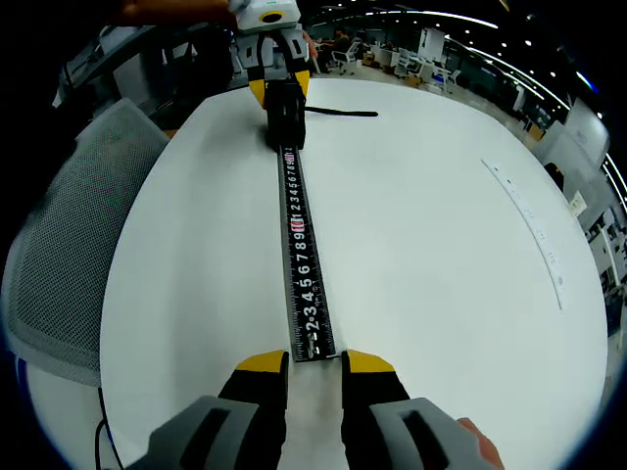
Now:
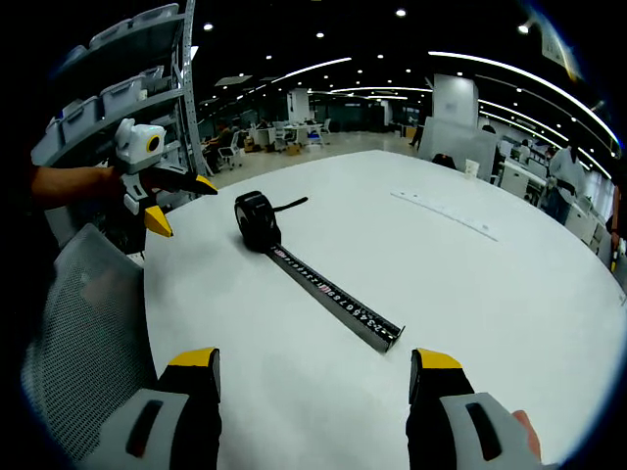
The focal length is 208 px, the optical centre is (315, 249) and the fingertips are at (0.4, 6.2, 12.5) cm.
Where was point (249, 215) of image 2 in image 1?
[267, 102]
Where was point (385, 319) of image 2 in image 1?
[329, 319]
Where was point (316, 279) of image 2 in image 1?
[299, 207]
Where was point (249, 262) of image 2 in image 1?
[255, 158]
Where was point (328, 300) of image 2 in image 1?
[287, 244]
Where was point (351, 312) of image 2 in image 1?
[298, 279]
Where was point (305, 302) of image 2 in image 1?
[271, 232]
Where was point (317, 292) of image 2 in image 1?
[285, 226]
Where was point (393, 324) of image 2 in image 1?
[331, 334]
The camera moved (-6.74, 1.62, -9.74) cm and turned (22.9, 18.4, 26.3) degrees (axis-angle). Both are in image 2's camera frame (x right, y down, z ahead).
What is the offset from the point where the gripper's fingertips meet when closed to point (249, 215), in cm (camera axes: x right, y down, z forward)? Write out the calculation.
In image 1: (267, 102)
Lens distortion: too large to triangulate
Depth ≈ 30.1 cm
Right of the camera ≈ -10.1 cm
Down from the camera ≈ -5.1 cm
From the fingertips = (right, down, depth) − fingertips = (-10.1, -5.1, 30.1) − (0.4, 6.2, 12.5) = (-10.5, -11.3, 17.6) cm
Is that point where the fingertips would close? no
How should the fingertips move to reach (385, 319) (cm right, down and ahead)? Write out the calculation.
In image 1: (329, 319)
Lens distortion: small
Without the rotation = (329, 319) rotated by (-22.9, -18.4, -26.3) degrees = (318, 429)
Parallax in y = 429 − 319 = 110 px
Pixels from centre = 429 − 249 = 180 px
Depth = (focal length × move down − pixels from centre × move ahead) / parallax = (208 × 1.62 − 180 × (-9.74)) / 110 = (336.96 − (-1753.2)) / 110 = 2090.16 / 110 = 19.0 cm
Right of the camera ≈ 6.9 cm
Down from the camera ≈ 7.0 cm
From the fingertips = (right, down, depth) − fingertips = (6.9, 7.0, 19.0) − (0.4, 6.2, 12.5) = (6.5, 0.8, 6.5) cm
Is that point where the fingertips would close? no
